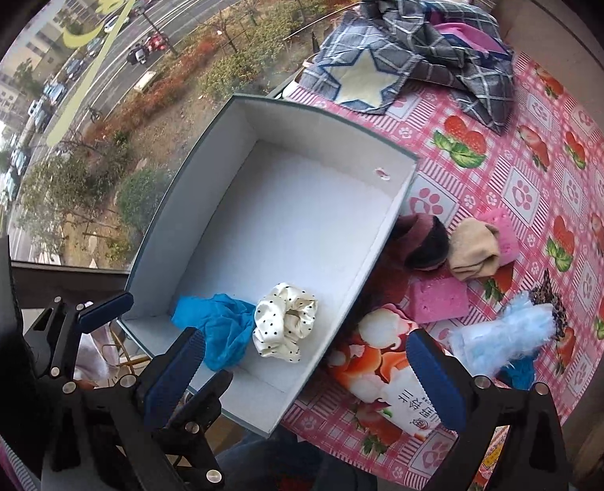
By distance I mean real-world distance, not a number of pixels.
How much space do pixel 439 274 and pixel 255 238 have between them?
214 millimetres

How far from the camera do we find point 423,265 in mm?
234

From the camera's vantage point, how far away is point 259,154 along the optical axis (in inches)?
10.69

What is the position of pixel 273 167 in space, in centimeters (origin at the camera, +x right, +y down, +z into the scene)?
(-3.3, -9.1, 26.9)

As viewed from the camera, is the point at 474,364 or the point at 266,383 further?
the point at 266,383

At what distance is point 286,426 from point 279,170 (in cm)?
31.7

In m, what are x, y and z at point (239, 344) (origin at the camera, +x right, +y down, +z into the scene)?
(-0.063, 0.098, 0.219)

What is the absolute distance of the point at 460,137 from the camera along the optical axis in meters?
0.252

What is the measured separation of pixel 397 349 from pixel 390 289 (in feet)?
0.248

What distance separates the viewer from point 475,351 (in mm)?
160

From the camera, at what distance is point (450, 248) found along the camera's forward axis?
0.753ft

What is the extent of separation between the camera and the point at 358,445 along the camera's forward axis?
0.227m

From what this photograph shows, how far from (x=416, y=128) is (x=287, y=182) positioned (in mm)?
183

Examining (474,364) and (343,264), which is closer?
(474,364)

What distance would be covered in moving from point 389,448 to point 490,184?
0.381m

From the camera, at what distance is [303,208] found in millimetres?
260

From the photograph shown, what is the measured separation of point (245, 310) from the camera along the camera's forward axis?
0.248 m

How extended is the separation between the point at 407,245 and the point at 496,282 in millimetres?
152

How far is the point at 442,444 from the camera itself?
0.685ft

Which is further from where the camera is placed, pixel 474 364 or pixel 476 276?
pixel 476 276

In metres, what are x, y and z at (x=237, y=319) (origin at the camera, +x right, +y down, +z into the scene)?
(-0.066, 0.075, 0.232)
